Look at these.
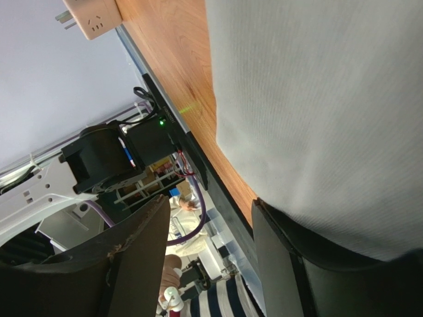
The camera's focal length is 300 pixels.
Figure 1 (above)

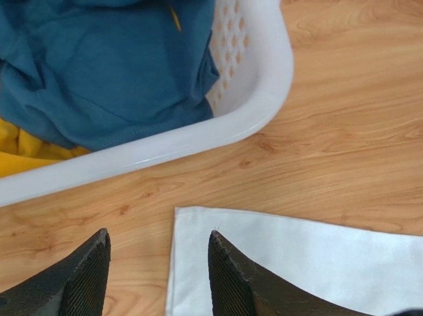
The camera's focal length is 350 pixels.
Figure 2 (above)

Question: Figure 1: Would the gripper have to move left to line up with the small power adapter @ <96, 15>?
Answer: yes

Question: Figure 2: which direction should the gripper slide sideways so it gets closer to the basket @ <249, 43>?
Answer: right

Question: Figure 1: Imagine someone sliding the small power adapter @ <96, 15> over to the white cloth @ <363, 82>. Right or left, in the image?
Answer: right

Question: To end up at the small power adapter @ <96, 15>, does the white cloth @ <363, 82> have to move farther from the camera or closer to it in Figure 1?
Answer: farther

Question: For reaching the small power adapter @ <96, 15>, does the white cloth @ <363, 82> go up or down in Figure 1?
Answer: up

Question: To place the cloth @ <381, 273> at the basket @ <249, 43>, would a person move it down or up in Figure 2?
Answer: up

